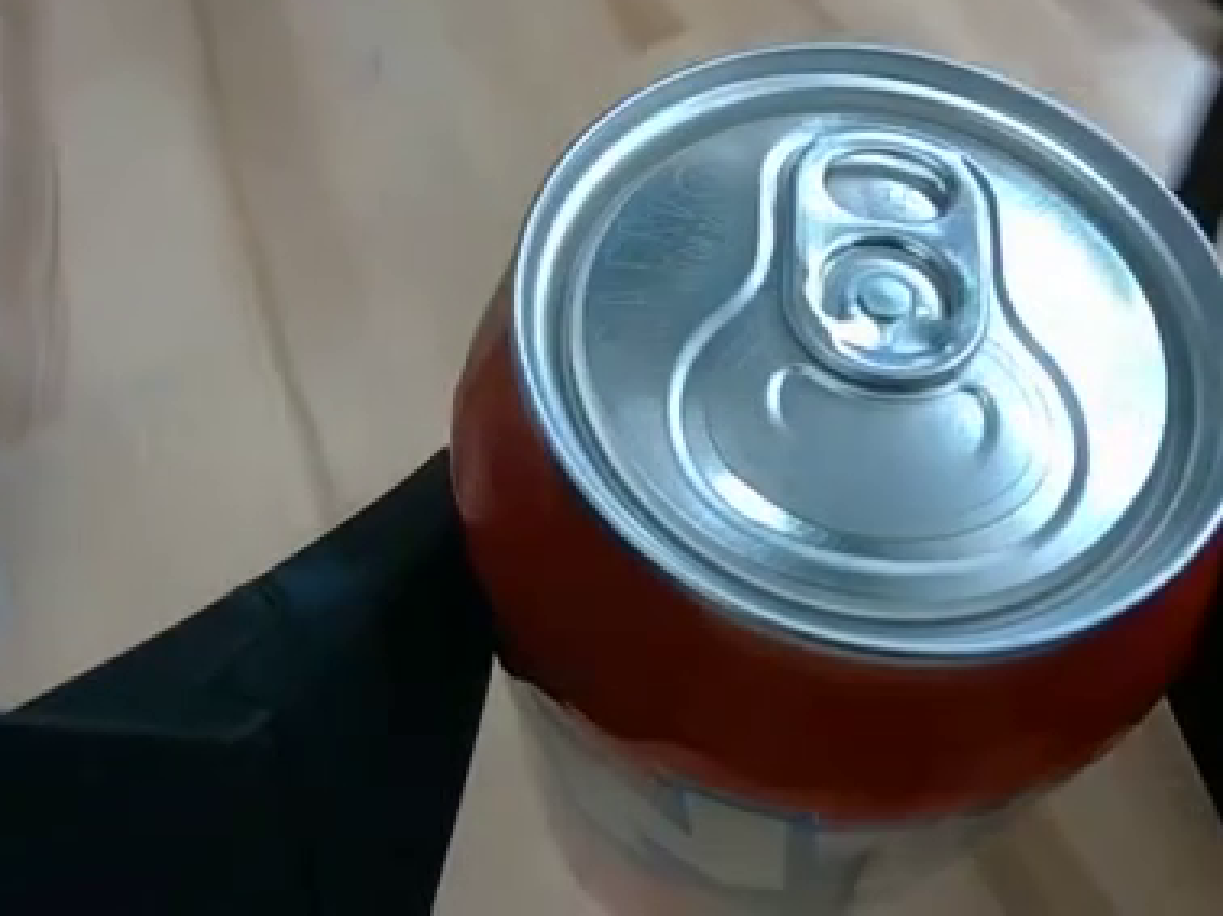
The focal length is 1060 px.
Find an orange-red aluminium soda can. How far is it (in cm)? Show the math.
Position in the image: (855, 396)
Edges: (471, 361), (1205, 605)
Size in the image = √((1205 - 471)² + (605 - 361)²) = 773 px
Actual size ≈ 5.7 cm
Distance = focal length × actual size / size in the image = 1060 × 5.7 / 773 = 7.8 cm
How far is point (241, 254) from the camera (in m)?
0.327
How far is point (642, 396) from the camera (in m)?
0.072
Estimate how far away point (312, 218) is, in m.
0.335
